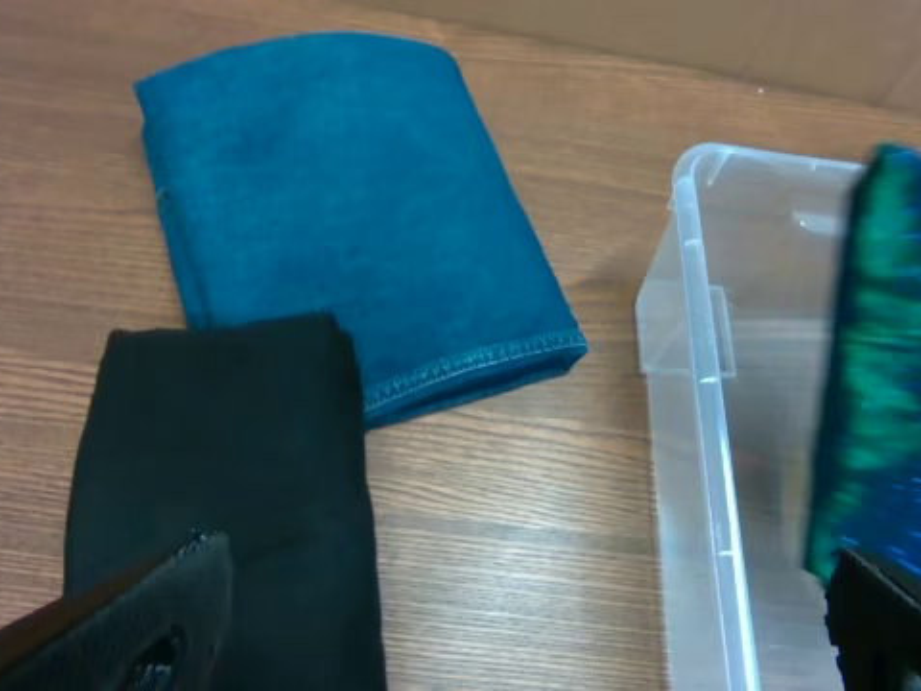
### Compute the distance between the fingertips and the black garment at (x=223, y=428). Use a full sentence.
The distance from the fingertips to the black garment at (x=223, y=428) is 26.6 centimeters.

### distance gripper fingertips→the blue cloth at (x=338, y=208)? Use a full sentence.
The distance from the fingertips to the blue cloth at (x=338, y=208) is 35.3 centimeters.

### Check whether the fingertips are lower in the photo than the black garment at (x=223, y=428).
Yes.

